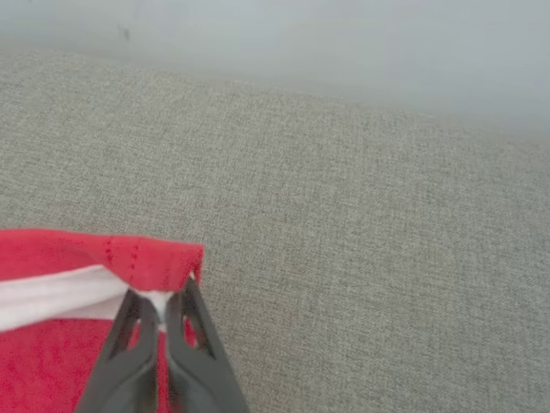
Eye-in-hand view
**Question:** Can you tell how far pixel (304,2) is from the camera, in m? A rough figure will do.
**Answer:** 0.36 m.

**Question:** Camera distance of pixel (218,227), in m? A rough figure will do.
**Answer:** 0.21 m.

**Question:** Camera-to-pixel (3,146) range, in m? A rough figure will do.
**Answer:** 0.22 m.

**Question:** Depth to pixel (49,95), please. Measure in m. A rough figure will do.
**Answer:** 0.24 m.

**Question:** Looking at this photo, what's the depth of pixel (376,242), in m? A rough figure will do.
**Answer:** 0.22 m.

**Question:** i need the depth for pixel (122,89)
Measure in m. A rough figure will do.
**Answer:** 0.25 m.

